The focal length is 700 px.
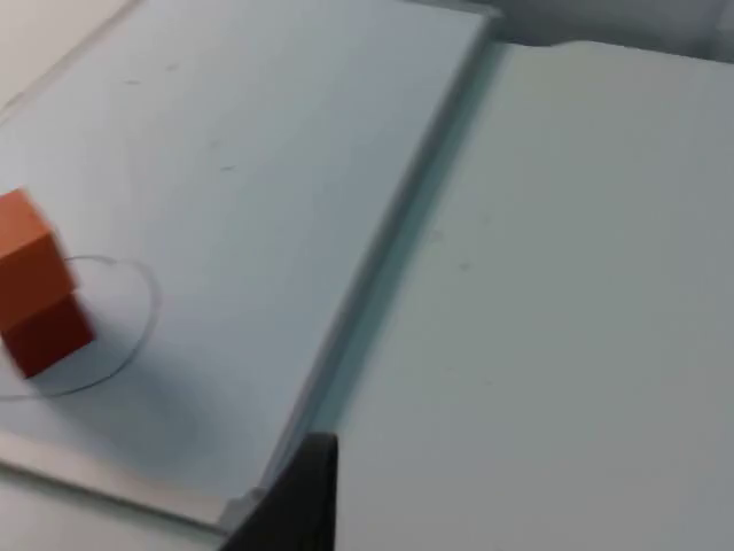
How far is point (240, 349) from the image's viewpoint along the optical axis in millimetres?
471

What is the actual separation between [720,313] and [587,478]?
0.561ft

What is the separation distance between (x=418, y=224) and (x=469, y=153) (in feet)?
0.338

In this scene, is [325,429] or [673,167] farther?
[673,167]

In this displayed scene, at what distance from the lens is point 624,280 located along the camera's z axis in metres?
0.517

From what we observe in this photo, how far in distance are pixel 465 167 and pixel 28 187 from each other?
36.4 centimetres

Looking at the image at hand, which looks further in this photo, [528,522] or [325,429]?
[325,429]

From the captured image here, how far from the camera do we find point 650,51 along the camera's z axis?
0.723 metres

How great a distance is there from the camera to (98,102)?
653 mm

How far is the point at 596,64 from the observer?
70.7 centimetres

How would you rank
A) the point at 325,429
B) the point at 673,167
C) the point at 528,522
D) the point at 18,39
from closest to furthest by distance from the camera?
the point at 528,522 → the point at 325,429 → the point at 673,167 → the point at 18,39

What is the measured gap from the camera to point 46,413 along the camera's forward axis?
44.0 centimetres

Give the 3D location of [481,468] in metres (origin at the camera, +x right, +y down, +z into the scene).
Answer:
(0.069, 0.104, 0.421)

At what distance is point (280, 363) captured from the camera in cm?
46.4

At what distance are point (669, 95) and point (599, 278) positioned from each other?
25.9 cm

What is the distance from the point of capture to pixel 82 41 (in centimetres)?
72.8

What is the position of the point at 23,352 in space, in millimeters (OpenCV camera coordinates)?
(-213, 36, 439)

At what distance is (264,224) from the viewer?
0.546 m

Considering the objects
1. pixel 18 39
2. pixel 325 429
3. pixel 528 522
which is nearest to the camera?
pixel 528 522

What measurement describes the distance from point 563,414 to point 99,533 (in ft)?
0.935

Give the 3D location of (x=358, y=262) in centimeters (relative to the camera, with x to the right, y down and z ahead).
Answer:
(-0.5, -2.5, 52.1)

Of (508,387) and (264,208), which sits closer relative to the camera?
(508,387)

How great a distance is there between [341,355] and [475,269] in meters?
0.128
